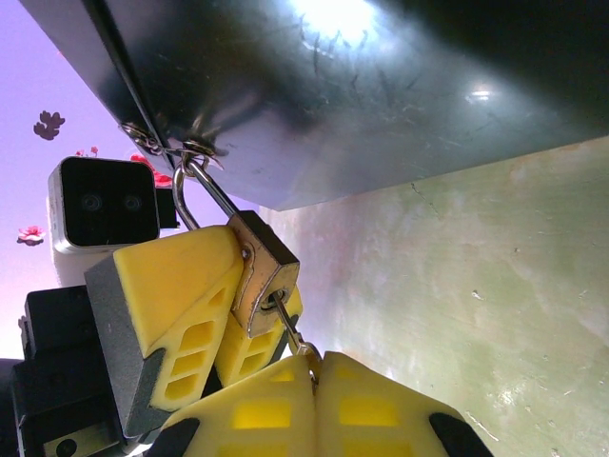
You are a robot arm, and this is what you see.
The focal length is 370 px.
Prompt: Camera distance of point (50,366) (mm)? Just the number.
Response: 131

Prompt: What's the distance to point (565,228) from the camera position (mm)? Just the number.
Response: 108

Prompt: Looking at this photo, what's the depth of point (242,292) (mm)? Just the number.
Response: 108

